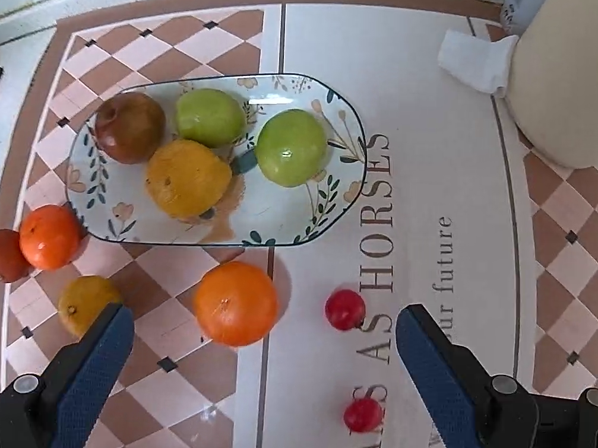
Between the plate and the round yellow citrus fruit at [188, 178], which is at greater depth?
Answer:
the plate
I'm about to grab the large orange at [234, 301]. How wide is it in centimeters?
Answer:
6.1 cm
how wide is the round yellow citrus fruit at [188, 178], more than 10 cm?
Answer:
nope
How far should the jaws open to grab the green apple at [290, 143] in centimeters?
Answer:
5.9 cm
